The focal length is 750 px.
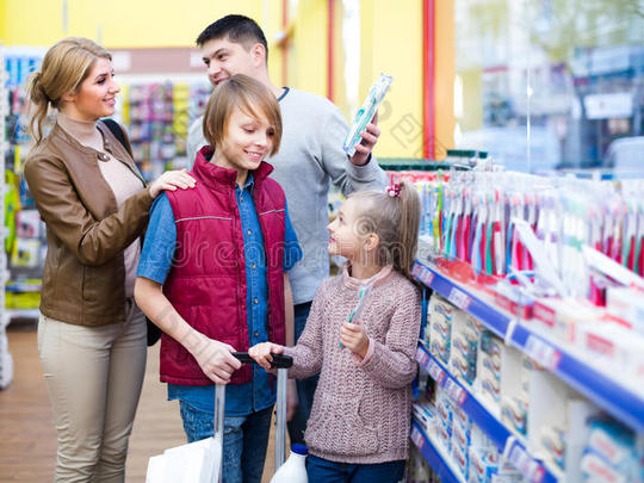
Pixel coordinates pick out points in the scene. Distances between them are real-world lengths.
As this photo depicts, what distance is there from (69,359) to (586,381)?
1.68m

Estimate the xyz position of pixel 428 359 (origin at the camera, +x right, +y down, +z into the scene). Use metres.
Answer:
(0.33, 0.37, 2.35)

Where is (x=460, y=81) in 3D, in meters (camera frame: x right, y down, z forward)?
(0.88, -1.01, 4.72)

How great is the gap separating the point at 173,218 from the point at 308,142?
0.80 metres

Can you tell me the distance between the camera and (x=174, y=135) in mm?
8233

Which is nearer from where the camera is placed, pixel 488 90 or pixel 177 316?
pixel 177 316

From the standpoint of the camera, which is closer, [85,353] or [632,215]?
[632,215]

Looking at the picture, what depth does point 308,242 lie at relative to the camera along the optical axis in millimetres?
2763

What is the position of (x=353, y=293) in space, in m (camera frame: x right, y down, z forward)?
(0.10, 0.16, 2.27)

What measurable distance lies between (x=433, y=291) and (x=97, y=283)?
1075 mm

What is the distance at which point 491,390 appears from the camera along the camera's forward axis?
1870 mm

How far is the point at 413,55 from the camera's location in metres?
4.98

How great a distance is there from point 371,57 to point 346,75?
2.97m

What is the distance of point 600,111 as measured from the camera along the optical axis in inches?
198

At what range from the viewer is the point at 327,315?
7.53 feet

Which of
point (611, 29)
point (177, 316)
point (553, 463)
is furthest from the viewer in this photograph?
point (611, 29)

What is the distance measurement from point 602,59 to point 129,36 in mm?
9892

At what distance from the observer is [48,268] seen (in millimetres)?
2414

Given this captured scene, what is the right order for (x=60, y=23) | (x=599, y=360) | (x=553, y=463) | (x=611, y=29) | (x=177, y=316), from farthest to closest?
(x=60, y=23), (x=611, y=29), (x=177, y=316), (x=553, y=463), (x=599, y=360)

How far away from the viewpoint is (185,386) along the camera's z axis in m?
2.15

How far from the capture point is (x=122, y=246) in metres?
2.24

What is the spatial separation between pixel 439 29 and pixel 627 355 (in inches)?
158

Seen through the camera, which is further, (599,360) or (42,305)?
(42,305)
